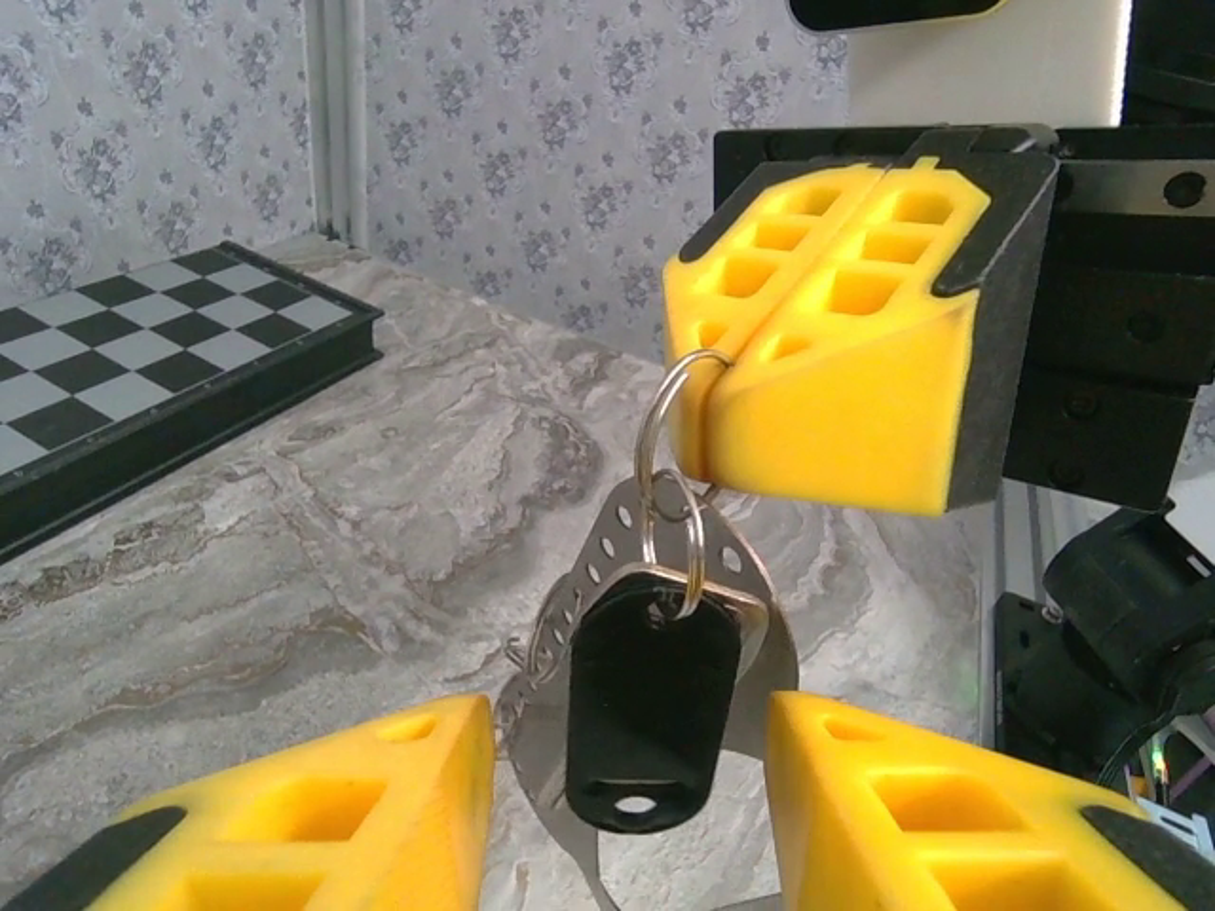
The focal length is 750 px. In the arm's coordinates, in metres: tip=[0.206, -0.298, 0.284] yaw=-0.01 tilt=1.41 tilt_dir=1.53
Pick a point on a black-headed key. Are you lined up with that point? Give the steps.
Black-headed key: at (655, 705)
Where the gripper would land if it went straight down: (622, 753)
Offset right in the picture ≈ 0.004 m
Offset up in the picture ≈ 0.005 m
Picture right, in the arm's axes = (cos(yaw), sin(yaw)) = (cos(-0.01), sin(-0.01)) = (1.000, -0.010)
Picture up, in the arm's axes = (-sin(yaw), cos(yaw)) = (0.010, 1.000)
Move = offset right * picture right + offset up * picture up = 0.004 * (1.000, -0.010) + 0.005 * (0.010, 1.000) = (0.004, 0.005) m
Goal = tip + move = (0.206, -0.298) + (0.004, 0.005) = (0.210, -0.293) m
Distance to move = sqrt(0.004^2 + 0.005^2) = 0.006 m
Lined up (within 0.02 m)? 0.006 < 0.02, so yes
